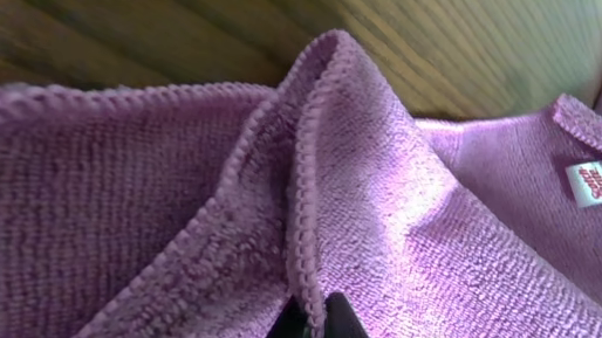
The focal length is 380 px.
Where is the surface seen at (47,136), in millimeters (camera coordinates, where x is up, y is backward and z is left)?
(6, -68, 45)

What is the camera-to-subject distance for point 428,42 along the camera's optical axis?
0.14 m

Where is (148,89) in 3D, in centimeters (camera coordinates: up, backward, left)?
(1.6, -7.9, 3.1)

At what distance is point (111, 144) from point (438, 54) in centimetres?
12.6

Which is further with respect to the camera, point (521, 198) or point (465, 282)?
point (521, 198)

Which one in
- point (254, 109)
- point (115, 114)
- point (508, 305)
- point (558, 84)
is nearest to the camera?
point (115, 114)

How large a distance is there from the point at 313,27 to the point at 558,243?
0.15 metres

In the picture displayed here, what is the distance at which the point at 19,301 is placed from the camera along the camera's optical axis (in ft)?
0.23

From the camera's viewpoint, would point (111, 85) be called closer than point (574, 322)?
Yes

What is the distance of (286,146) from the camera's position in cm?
9.9

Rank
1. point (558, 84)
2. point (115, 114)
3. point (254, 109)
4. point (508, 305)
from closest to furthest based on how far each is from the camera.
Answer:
point (115, 114) < point (254, 109) < point (508, 305) < point (558, 84)

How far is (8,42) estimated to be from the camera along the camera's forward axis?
2.53 inches

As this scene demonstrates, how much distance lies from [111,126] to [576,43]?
0.32 metres

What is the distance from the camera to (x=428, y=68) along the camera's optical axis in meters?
0.15

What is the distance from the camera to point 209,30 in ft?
0.28

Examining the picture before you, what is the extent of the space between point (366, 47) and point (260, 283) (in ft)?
0.26

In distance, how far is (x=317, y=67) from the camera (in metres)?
0.10

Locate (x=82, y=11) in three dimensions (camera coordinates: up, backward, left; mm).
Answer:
(29, -70, 39)

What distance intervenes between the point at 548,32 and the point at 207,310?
253mm

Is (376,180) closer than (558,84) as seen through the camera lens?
Yes

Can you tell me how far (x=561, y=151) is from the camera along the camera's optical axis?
7.18 inches

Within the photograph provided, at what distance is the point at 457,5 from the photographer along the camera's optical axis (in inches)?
6.05

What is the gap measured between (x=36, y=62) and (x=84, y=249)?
0.119 ft
